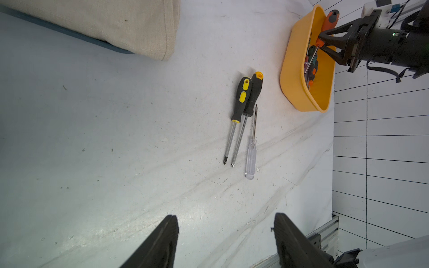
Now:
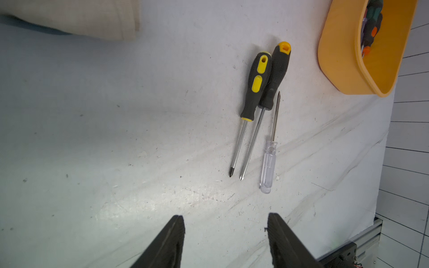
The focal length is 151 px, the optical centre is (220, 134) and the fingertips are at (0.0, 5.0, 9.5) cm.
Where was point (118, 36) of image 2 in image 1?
[161, 58]
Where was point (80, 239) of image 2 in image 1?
[114, 203]
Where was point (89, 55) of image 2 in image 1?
[138, 68]
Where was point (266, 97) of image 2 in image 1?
[248, 106]
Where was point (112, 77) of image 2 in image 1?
[150, 83]
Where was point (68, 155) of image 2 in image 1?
[114, 134]
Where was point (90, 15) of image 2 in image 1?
[151, 44]
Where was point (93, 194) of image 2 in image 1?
[128, 167]
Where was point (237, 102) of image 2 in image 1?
[229, 109]
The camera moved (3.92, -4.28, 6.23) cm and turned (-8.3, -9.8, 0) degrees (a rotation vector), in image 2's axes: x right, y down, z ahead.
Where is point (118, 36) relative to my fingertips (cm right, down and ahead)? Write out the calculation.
Match in image 1: (161, 58)
Lens distortion: small
Corrected for the turn = (161, 58) rotated by (8.3, 9.8, 0) degrees = (185, 33)
Parallax in x = 185 − 118 = 67 px
Pixels from centre = 185 − 220 = -35 px
Depth = (focal length × move right − pixels from centre × move ahead) ÷ parallax = (151 × 3.92 − (-35) × 6.23) ÷ 67 = (591.92 − (-218.05)) ÷ 67 = 809.97 ÷ 67 = 12.1 cm
Right of the camera ≈ -8.3 cm
Down from the camera ≈ -7.4 cm
Offset = (right, down, depth) − fingertips = (-8.3, -7.4, 12.1) − (0.0, 5.0, 9.5) = (-8.3, -12.4, 2.6) cm
Between the fingers? no
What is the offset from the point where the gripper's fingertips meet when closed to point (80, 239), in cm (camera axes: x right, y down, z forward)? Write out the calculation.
Match in image 1: (114, 203)
Lens distortion: small
Corrected for the turn = (114, 203) rotated by (8.3, 9.8, 0) degrees = (153, 173)
Parallax in x = 153 − 80 = 73 px
Pixels from centre = 153 − 220 = -67 px
Depth = (focal length × move right − pixels from centre × move ahead) ÷ parallax = (151 × 3.92 − (-67) × 6.23) ÷ 73 = (591.92 − (-417.41)) ÷ 73 = 1009.33 ÷ 73 = 13.8 cm
Right of the camera ≈ -12.9 cm
Down from the camera ≈ 9.1 cm
Offset = (right, down, depth) − fingertips = (-12.9, 9.1, 13.8) − (0.0, 5.0, 9.5) = (-12.9, 4.1, 4.3) cm
Between the fingers? no
